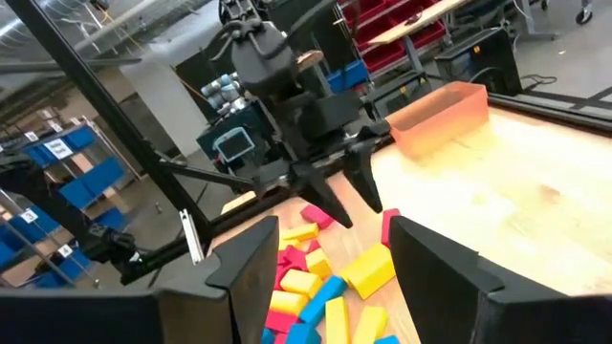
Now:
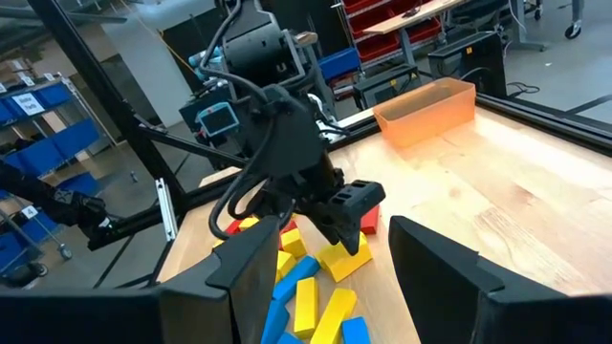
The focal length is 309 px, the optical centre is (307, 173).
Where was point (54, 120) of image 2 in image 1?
[82, 161]
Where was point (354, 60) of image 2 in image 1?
[362, 72]
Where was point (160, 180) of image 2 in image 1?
[183, 211]
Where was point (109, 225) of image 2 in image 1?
[139, 258]
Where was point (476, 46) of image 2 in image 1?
[483, 44]
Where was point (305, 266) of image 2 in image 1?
[332, 286]
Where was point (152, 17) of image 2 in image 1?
[164, 55]
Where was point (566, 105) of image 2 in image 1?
[587, 92]
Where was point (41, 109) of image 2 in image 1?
[70, 152]
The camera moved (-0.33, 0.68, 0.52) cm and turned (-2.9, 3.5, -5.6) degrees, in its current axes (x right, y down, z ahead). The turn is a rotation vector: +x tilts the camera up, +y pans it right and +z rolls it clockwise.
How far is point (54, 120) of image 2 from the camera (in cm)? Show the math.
Same point in image 1: (82, 161)
Lens distortion: small
Without the rotation = (82, 161) rotated by (2.9, -3.5, 5.6) degrees = (54, 120)
Shift in x = 54 - 54 = 0 px, too small to triangulate
Depth by eye ≈ 358.7 cm
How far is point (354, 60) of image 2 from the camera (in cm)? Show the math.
Same point in image 1: (362, 72)
Lens distortion: small
Without the rotation = (362, 72) rotated by (2.9, -3.5, 5.6) degrees = (354, 61)
Shift in y = 61 - 60 = 1 px, too small to triangulate
Depth by eye ≈ 348.3 cm
